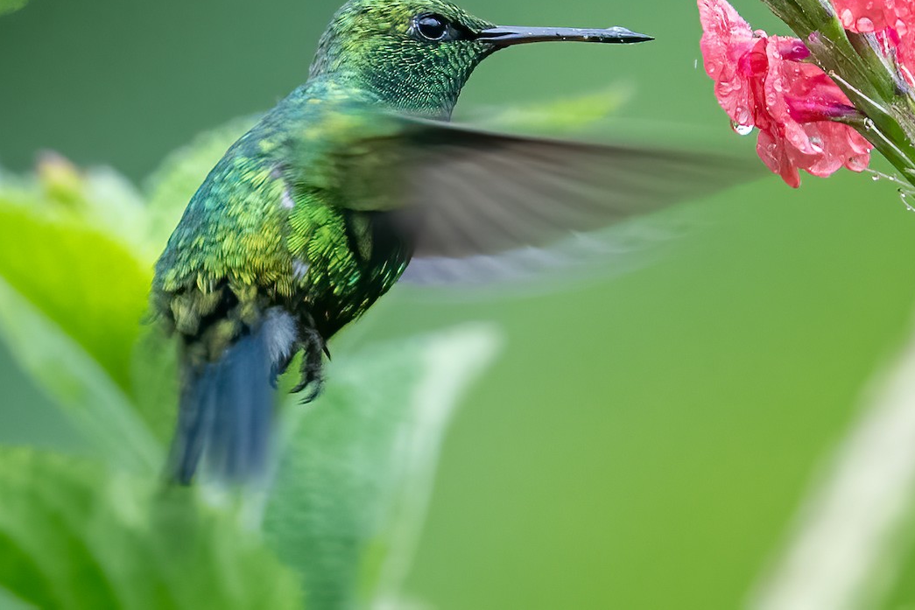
The depth at point (8, 227) is 16.1 centimetres.
The depth at the green hummingbird at (369, 208) is 19.8 centimetres.
The depth at point (54, 325) is 17.3 centimetres.
The depth at point (78, 269) is 16.8 centimetres.
The depth at point (380, 190) is 19.7 centimetres.
